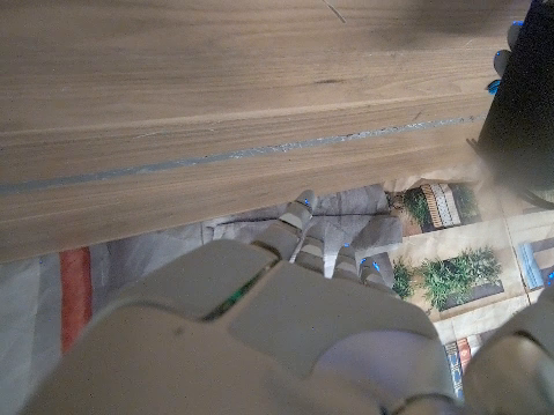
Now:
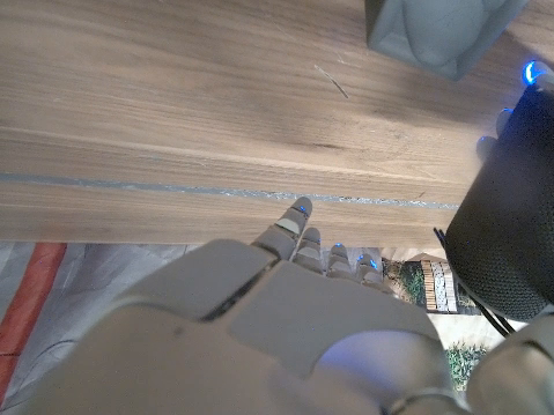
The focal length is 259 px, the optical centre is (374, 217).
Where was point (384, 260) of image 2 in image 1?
[387, 193]
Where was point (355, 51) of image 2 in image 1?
out of view
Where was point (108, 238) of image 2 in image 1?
[126, 232]
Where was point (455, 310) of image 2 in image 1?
[459, 222]
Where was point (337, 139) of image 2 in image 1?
[336, 71]
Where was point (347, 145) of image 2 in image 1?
[346, 76]
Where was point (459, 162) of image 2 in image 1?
[453, 71]
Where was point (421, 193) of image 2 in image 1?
[417, 114]
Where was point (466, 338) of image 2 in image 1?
[472, 243]
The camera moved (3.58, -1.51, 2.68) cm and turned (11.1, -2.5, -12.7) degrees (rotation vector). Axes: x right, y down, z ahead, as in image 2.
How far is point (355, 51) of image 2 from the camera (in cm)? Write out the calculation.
Same point in image 1: out of view, so can't triangulate
Estimated depth ≈ 17.5 cm
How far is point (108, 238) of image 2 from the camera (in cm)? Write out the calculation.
Same point in image 1: (126, 232)
Lens distortion: small
Corrected for the turn = (126, 232) rotated by (-11.1, 2.5, 12.7) degrees = (142, 229)
Disparity in x = 142 − 108 = 34 px
Pixels from centre = 142 − 374 = -232 px
Depth = (focal length × move right − pixels from centre × move ahead) / disparity = (259 × 3.58 − (-232) × 2.68) / 34 = (927.22 − (-621.76)) / 34 = 1548.98 / 34 = 45.6 cm
